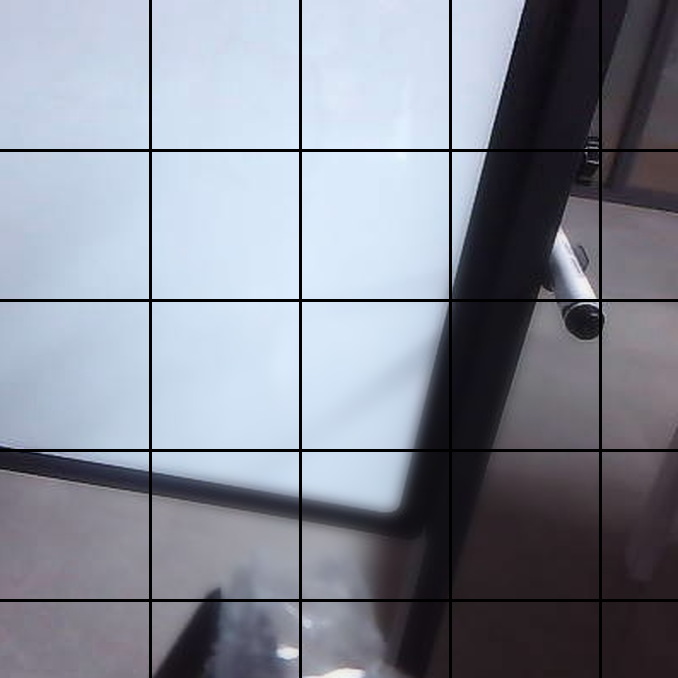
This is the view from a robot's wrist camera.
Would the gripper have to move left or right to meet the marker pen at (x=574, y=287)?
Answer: right
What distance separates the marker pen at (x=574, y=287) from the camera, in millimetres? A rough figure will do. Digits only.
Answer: 334
